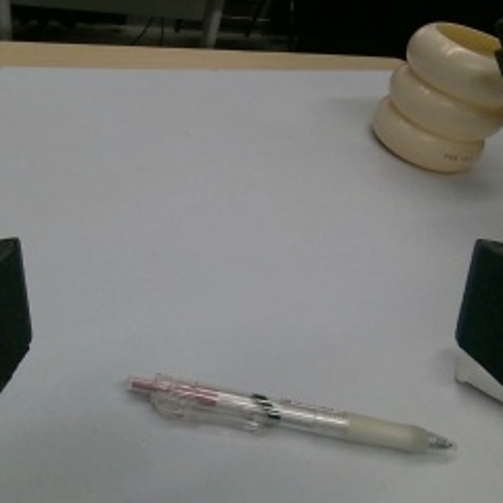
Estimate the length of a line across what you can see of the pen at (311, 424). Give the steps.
True size ≈ 15.0 cm
Edges: (129, 388), (449, 452)
Size in pixels = √((449 - 129)² + (452 - 388)²) = 326 px
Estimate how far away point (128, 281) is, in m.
0.24
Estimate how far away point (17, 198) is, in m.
0.26
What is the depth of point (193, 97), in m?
0.41
